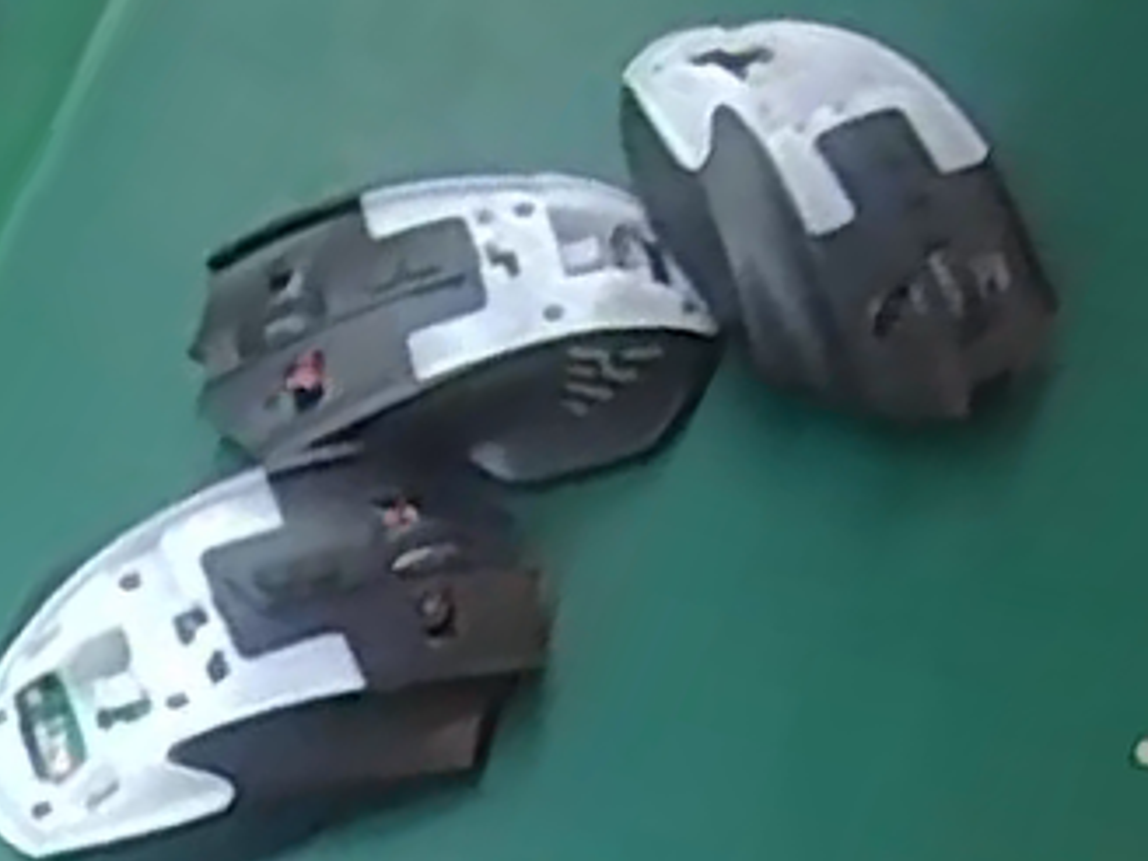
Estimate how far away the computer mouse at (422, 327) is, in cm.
48.7
